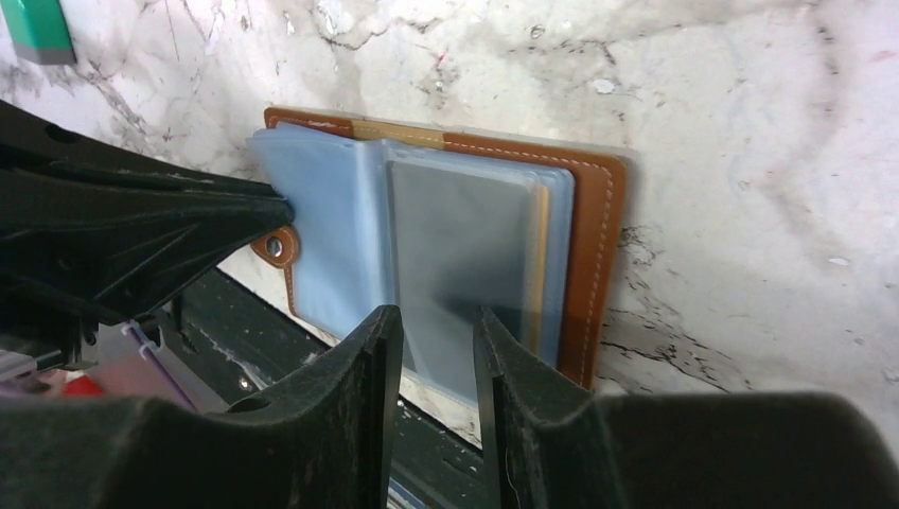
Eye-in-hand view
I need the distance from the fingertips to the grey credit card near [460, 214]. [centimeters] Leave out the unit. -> 3.3
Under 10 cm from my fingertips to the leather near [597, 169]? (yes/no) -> Yes
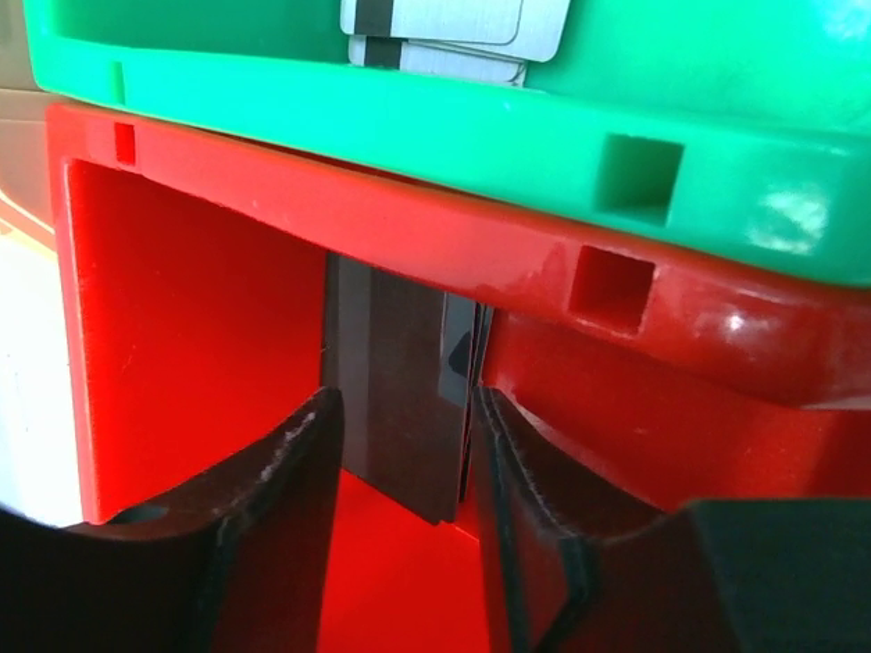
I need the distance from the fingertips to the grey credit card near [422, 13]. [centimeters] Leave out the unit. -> 9.3
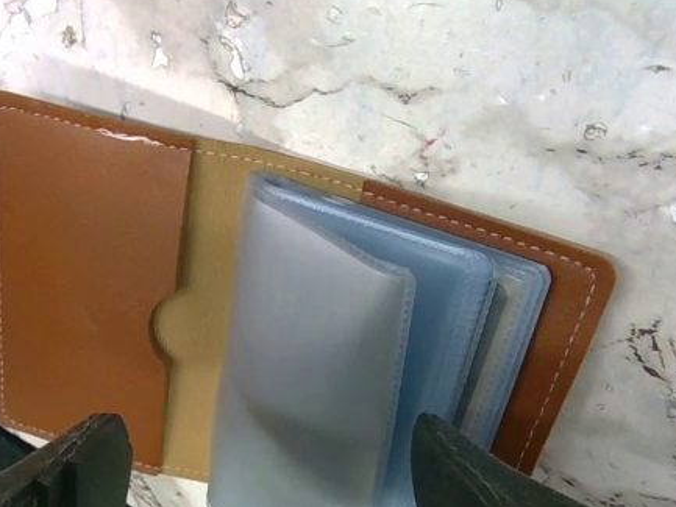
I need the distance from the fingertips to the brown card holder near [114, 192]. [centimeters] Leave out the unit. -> 7.3
